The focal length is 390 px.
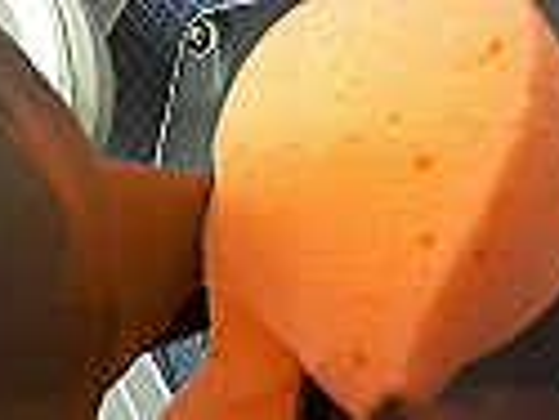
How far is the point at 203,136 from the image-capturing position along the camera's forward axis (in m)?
0.600

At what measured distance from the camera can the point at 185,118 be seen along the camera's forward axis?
0.624 meters

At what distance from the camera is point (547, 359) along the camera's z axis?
35.3cm

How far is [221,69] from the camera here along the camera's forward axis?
1.948 feet

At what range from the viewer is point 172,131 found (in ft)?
2.073

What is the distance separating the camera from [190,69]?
2.055 feet

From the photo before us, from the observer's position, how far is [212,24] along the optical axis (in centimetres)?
61.0

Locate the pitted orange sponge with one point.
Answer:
[386,203]
